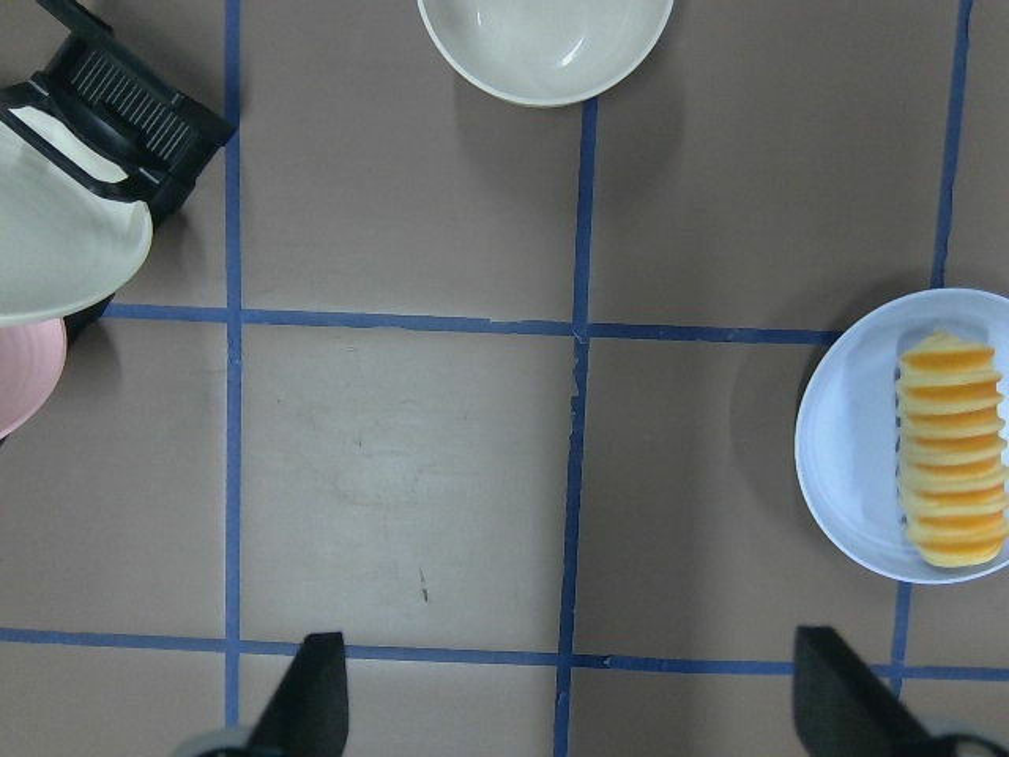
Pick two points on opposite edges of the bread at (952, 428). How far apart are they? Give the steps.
Real span ~ 15.4 cm
Opposite edges: (951, 334), (955, 566)
Apparent span = sqrt((955 - 951)**2 + (566 - 334)**2) = 232 px
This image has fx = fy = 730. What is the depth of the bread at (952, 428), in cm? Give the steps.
Distance from the camera = focal length * real span / apparent span = 730 * 15.4 / 232 = 48.5 cm
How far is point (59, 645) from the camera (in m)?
0.531
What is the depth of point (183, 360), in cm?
50.8
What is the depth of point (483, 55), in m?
0.461
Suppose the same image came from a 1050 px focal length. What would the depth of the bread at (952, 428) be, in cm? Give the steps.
Distance from the camera = focal length * real span / apparent span = 1050 * 15.4 / 232 = 69.7 cm
